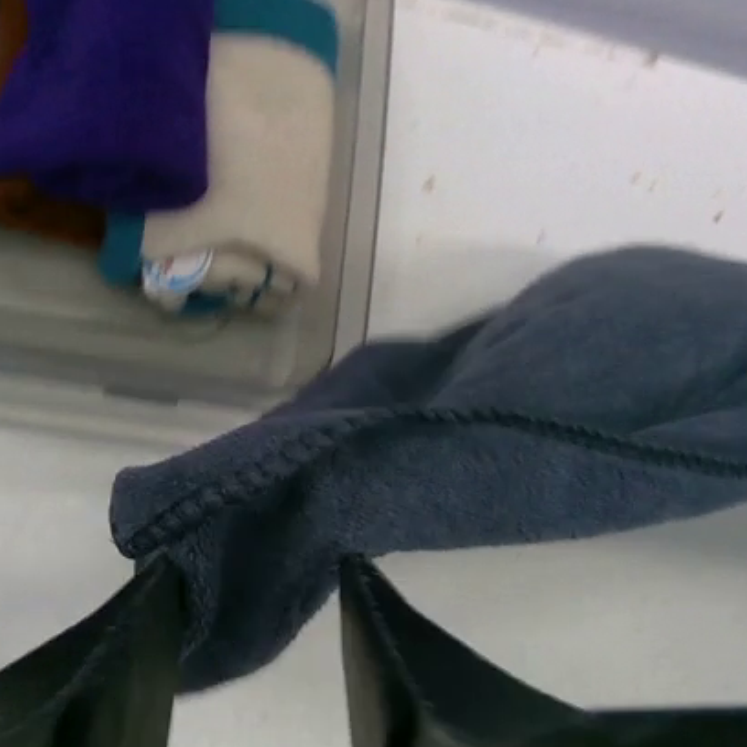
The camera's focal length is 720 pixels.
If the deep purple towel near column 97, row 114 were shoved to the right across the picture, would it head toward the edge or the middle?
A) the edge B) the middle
B)
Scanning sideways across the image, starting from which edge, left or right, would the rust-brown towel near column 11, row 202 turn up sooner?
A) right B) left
B)
